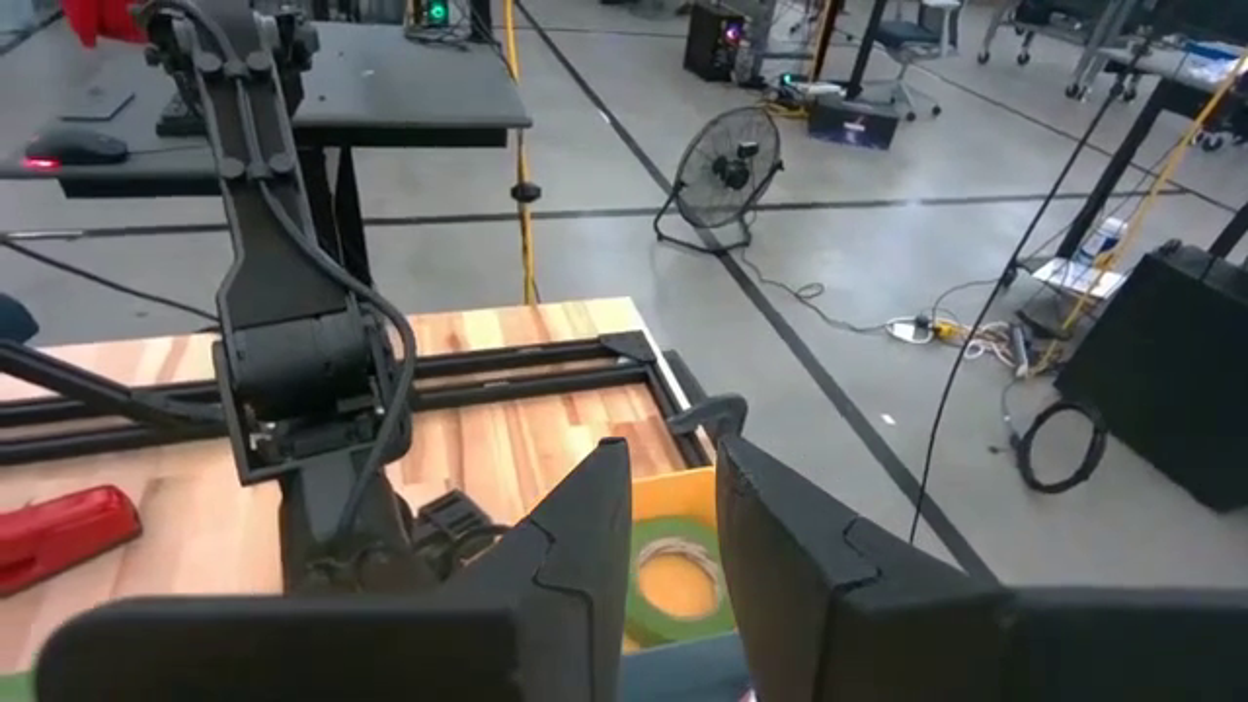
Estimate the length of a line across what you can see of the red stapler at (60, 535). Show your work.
Actual span ≈ 5.6 cm
Endpoints: (44, 501), (73, 563)
Span in the image = √((73 − 44)² + (563 − 501)²) = 68 px
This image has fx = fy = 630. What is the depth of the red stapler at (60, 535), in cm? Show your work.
Distance = focal length × actual span ÷ span in the image = 630 × 5.6 ÷ 68 = 51.9 cm
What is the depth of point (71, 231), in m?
2.43
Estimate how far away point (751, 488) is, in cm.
8.5
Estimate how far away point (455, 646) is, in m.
0.04
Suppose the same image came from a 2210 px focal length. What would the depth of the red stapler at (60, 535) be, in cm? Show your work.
Distance = focal length × actual span ÷ span in the image = 2210 × 5.6 ÷ 68 = 182.0 cm
